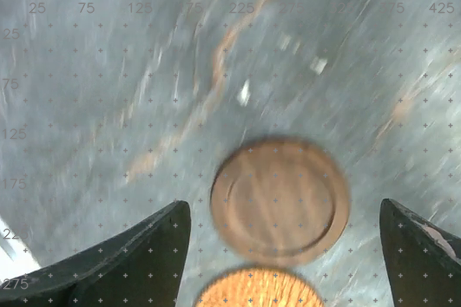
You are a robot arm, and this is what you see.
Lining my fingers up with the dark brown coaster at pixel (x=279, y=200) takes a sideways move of 3 millimeters to the left.
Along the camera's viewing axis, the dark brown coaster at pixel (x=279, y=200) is 244 millimeters out.
